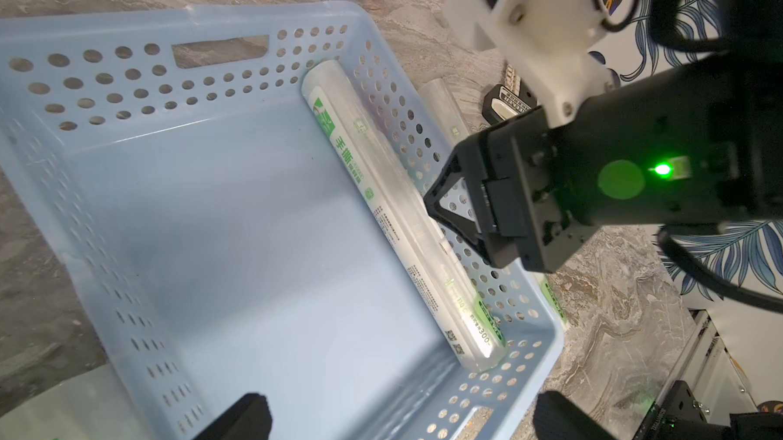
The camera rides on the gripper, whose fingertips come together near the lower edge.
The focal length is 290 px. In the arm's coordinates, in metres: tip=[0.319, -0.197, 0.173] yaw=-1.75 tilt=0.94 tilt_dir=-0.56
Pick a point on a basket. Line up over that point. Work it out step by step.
Basket: pixel (104, 90)
Spot straight below the gripper: (312, 389)
Gap right in the image ~ -0.159 m
Gap up in the image ~ 0.171 m
Image right, in the arm's axes = (cos(yaw), sin(yaw)) = (cos(-1.75), sin(-1.75)) = (-0.178, -0.984)
Image up, in the arm's axes = (-sin(yaw), cos(yaw)) = (0.984, -0.178)
Move = gap right * image right + gap up * image up = -0.159 * (-0.178, -0.984) + 0.171 * (0.984, -0.178) = (0.197, 0.126) m
New position = tip + move = (0.319, -0.197) + (0.197, 0.126) = (0.516, -0.071) m
Distance to move = sqrt(0.197**2 + 0.126**2) = 0.234 m
Lined up to begin with (within 0.02 m)? 0.234 >= 0.02, so no
